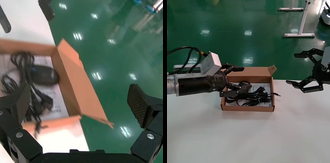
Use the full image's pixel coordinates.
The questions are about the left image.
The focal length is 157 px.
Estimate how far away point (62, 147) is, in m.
0.349
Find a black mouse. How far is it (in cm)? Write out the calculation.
Pixel: (44, 75)
Edges: (31, 73), (59, 77)
Apparent size = √((59 − 31)² + (77 − 73)²) = 28 px
Physical size ≈ 7.8 cm
Distance from the camera = focal length × physical size ÷ apparent size = 157 × 7.8 ÷ 28 = 43.7 cm
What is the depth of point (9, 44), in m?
0.392
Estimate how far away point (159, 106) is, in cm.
11.5
